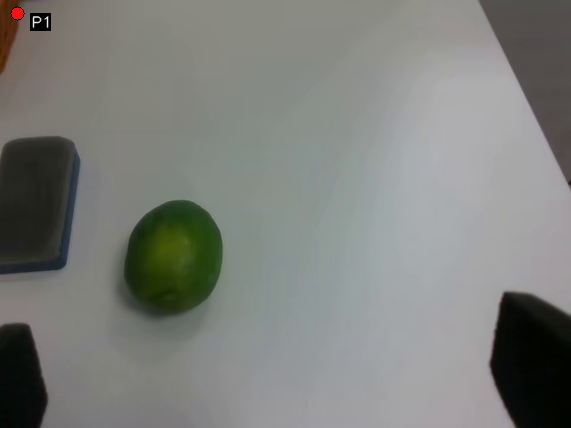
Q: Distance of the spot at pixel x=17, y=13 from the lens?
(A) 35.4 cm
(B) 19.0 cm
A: A
